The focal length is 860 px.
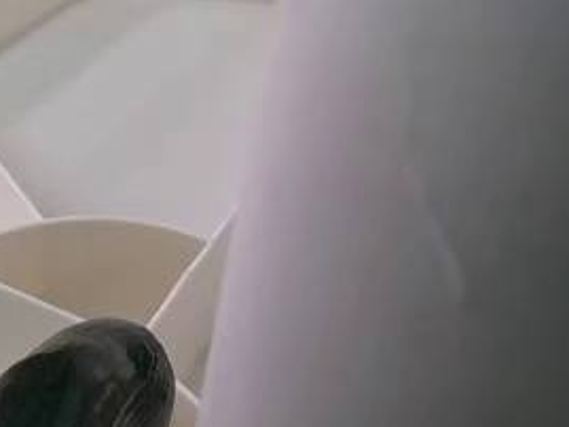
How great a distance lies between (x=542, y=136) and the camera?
0.05 meters

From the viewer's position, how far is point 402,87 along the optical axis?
56mm

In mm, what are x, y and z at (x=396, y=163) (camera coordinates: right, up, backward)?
(7, 3, -56)

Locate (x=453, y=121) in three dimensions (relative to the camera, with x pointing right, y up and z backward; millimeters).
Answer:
(10, 6, -52)

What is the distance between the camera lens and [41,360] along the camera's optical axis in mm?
77

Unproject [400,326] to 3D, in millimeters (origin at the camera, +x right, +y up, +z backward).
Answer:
(8, -8, -57)

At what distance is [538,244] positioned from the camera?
51mm

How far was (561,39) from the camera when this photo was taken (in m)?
0.05

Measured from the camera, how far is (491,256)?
0.05 metres

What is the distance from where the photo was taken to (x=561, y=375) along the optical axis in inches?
2.10

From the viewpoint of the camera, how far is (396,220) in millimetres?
56

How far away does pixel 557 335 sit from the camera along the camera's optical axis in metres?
0.05
